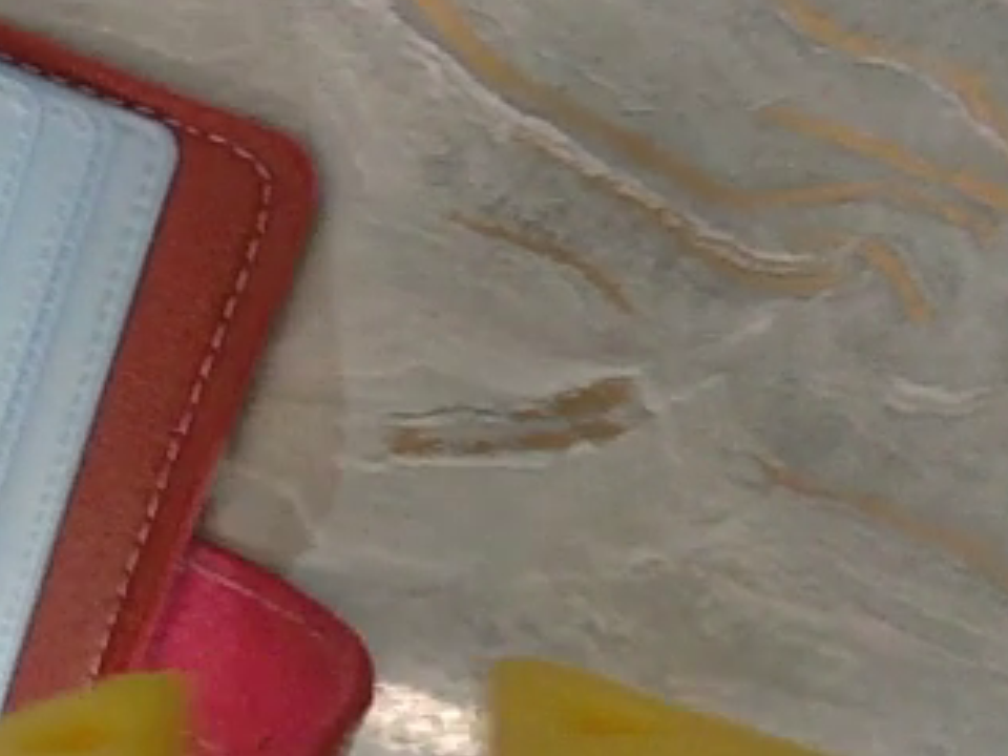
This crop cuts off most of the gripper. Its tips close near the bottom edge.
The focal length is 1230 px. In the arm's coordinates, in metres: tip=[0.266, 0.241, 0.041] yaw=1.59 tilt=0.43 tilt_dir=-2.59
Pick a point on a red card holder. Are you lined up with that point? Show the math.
Red card holder: pixel (140, 596)
Spot straight below the gripper: (398, 602)
Error right in the picture: about -0.026 m
Error up in the picture: about -0.001 m
Picture right, in the arm's axes = (cos(yaw), sin(yaw)) = (cos(1.59), sin(1.59)) = (-0.019, 1.000)
Picture up, in the arm's axes = (-sin(yaw), cos(yaw)) = (-1.000, -0.019)
Move = error right * picture right + error up * picture up = -0.026 * (-0.019, 1.000) + (-0.001) * (-1.000, -0.019) = (0.001, -0.026) m
Goal = tip + move = (0.266, 0.241) + (0.001, -0.026) = (0.267, 0.215) m
Length of the move = sqrt(0.001^2 + (-0.026)^2) = 0.026 m
Lined up (within 0.02 m)? 0.026 >= 0.02, so no
